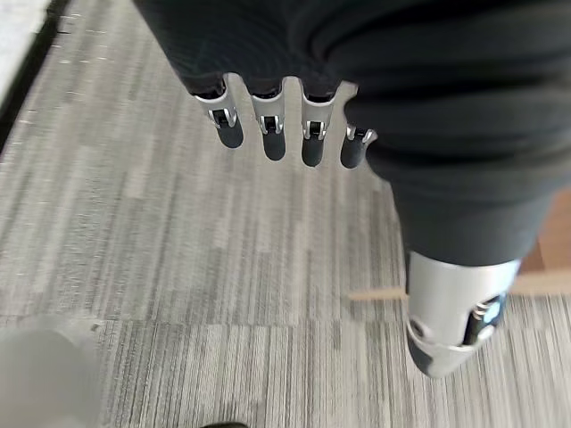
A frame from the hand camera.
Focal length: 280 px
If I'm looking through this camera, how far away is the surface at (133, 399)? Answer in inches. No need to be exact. 21in.
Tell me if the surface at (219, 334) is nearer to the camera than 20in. No.
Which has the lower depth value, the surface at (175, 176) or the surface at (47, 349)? The surface at (47, 349).
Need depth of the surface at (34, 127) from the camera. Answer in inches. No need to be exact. 24in.
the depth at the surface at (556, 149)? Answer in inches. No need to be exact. 2in.
